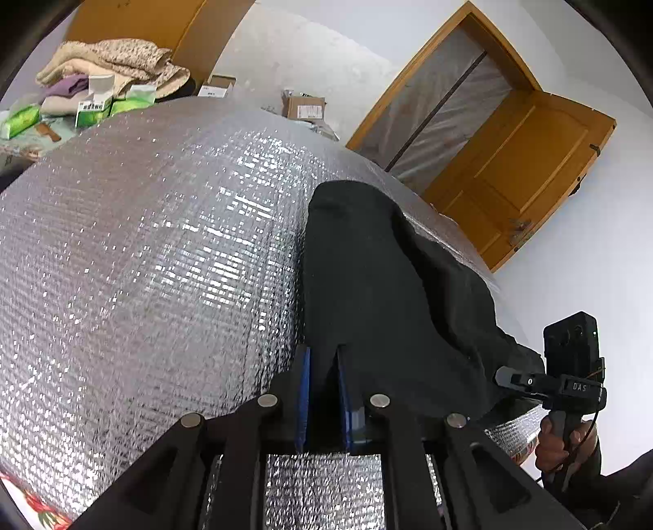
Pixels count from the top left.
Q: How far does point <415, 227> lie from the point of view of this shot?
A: 42.9 centimeters
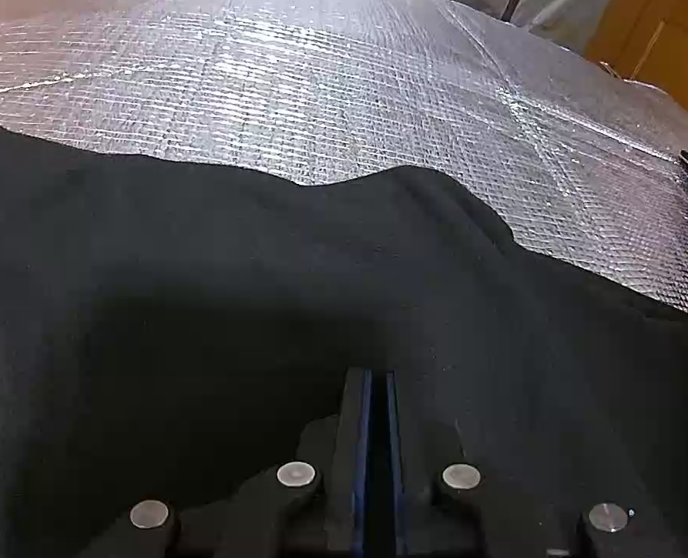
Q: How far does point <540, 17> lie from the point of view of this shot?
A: 151.2 centimeters
